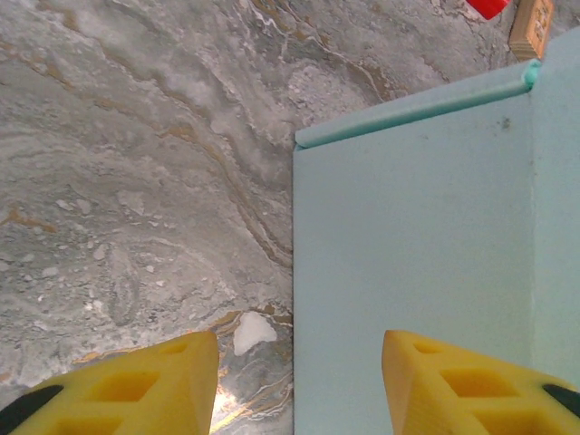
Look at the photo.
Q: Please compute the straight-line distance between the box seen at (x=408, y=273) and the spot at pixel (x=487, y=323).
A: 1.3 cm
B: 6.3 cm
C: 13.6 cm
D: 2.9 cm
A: D
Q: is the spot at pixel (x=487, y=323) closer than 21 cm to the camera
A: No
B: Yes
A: B
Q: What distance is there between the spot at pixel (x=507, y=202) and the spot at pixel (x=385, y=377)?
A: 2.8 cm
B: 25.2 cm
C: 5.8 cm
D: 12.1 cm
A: C
